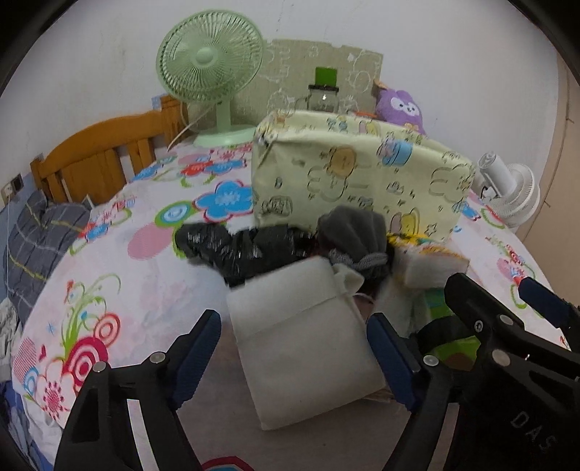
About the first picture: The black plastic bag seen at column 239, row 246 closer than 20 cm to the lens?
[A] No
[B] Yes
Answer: B
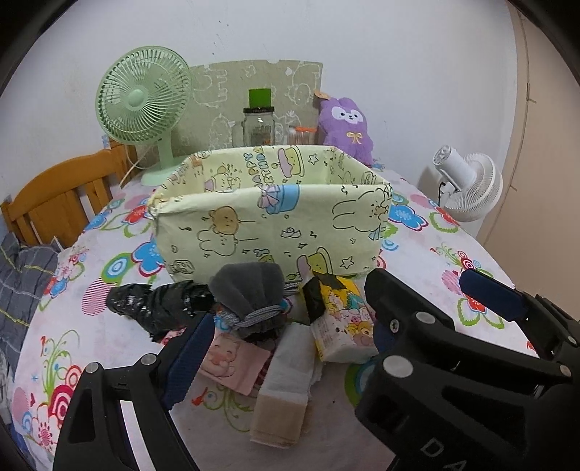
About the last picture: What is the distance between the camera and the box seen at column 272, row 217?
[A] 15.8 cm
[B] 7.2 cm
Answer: A
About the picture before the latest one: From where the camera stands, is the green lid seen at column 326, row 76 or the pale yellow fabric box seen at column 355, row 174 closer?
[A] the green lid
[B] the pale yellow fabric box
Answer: B
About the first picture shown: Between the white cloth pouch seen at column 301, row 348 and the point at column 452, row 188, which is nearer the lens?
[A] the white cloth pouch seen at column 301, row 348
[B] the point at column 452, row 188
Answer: A
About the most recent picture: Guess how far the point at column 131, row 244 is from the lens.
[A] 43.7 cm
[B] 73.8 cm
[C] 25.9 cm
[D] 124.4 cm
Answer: C
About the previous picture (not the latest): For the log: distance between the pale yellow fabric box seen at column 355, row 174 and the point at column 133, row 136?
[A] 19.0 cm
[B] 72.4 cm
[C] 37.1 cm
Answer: B
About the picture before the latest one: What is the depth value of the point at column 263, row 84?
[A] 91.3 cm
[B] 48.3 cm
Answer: B
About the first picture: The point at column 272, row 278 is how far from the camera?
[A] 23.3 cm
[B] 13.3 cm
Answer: B
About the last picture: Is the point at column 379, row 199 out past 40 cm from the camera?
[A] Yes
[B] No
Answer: B
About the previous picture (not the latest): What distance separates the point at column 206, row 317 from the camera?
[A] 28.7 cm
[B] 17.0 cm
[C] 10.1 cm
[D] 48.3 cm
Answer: C
